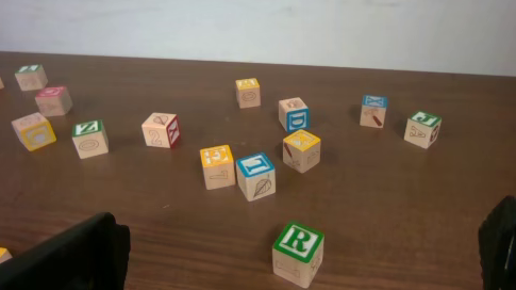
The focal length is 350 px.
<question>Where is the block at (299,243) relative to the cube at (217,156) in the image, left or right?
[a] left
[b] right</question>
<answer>b</answer>
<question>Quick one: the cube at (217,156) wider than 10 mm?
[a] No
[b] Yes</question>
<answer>b</answer>
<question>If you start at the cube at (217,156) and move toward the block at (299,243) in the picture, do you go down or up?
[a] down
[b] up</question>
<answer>a</answer>
